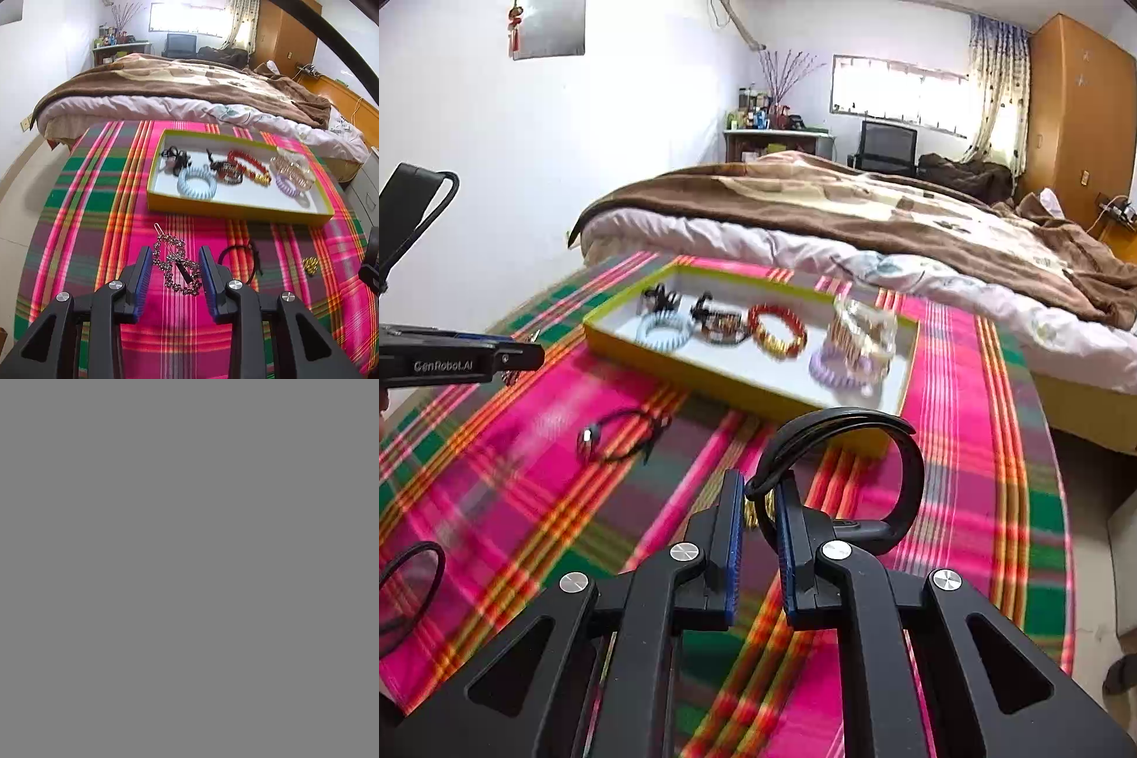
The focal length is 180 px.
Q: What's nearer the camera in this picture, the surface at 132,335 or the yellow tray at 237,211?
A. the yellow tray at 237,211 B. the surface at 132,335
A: B
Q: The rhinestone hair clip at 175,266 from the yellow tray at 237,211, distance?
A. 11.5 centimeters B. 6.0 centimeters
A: A
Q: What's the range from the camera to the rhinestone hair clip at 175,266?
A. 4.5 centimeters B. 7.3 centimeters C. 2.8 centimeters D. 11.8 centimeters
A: D
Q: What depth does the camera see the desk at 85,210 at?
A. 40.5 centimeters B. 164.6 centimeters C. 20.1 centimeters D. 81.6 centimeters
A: C
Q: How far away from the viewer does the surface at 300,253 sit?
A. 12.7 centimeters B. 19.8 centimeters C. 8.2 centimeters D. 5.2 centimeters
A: B
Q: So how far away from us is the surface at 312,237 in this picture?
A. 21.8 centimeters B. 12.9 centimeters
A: A
